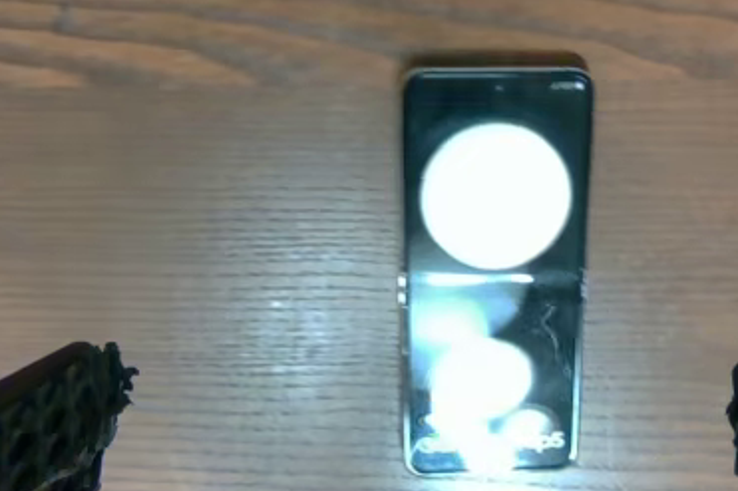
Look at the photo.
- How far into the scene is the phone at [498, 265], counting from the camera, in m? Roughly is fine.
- about 0.24 metres
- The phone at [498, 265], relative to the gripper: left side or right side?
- right
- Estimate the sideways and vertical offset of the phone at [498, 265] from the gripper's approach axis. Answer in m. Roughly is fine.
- right 0.03 metres and down 0.07 metres
